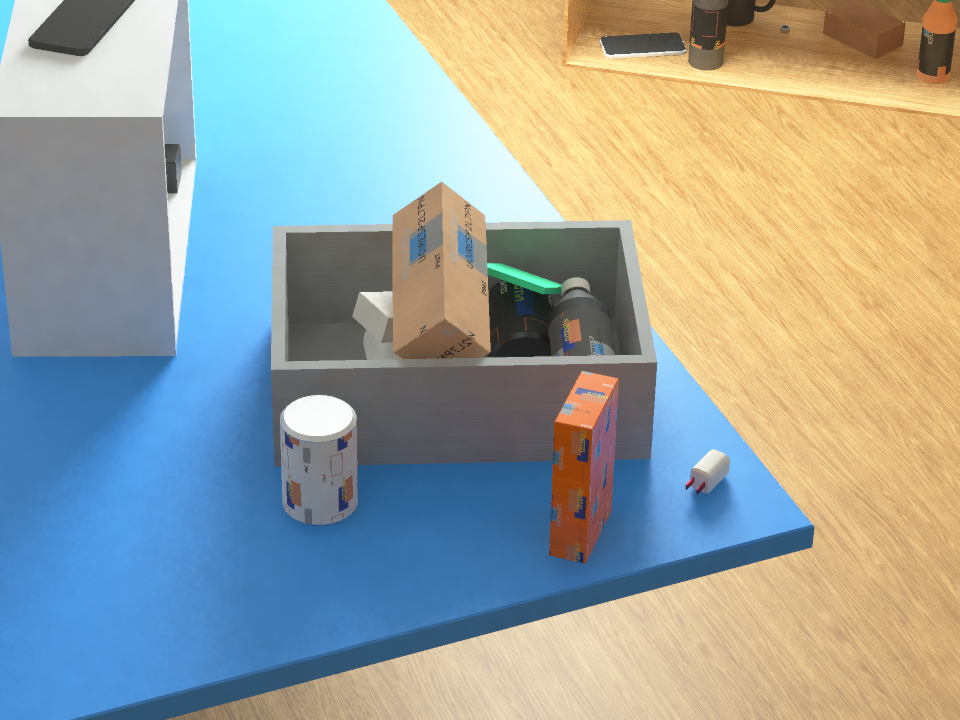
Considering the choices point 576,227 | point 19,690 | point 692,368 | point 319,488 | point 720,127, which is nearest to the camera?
point 19,690

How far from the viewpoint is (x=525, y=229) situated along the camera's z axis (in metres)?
2.890

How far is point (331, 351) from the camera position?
9.528 ft

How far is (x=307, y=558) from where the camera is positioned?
2630 mm

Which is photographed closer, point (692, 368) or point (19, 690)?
point (19, 690)

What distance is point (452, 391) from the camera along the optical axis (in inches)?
106.42

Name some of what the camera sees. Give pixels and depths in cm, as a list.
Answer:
- tile (523, 279): 281.2 cm
- box (440, 278): 271.2 cm

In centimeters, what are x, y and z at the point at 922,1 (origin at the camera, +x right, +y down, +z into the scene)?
(78.6, -63.7, 486.0)

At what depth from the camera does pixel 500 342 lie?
281.5cm

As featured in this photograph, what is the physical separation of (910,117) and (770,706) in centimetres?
147.4

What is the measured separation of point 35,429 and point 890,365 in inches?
61.63

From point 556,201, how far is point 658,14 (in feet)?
2.090

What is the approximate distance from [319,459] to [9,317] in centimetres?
44.1

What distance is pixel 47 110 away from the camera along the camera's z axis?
2.735 meters

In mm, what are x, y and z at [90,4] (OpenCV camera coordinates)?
(-413, -377, 2900)

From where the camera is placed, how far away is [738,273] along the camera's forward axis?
163.02 inches

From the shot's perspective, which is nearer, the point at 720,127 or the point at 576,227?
the point at 576,227

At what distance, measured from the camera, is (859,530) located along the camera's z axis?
364.3cm
